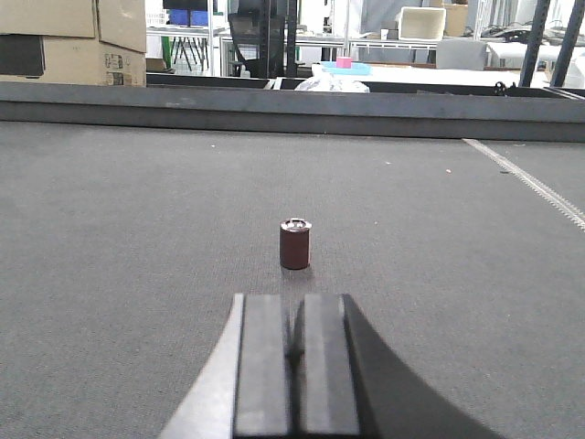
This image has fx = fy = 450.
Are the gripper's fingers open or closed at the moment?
The gripper looks closed, with its fingers close together.
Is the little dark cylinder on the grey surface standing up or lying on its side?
It is standing upright.
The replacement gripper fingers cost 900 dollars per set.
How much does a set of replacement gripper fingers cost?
900 dollars
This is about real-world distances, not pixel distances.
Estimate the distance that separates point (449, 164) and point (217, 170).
around 38.5 cm
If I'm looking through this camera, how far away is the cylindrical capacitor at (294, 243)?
around 42.7 cm
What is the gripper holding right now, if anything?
It isn't holding anything.
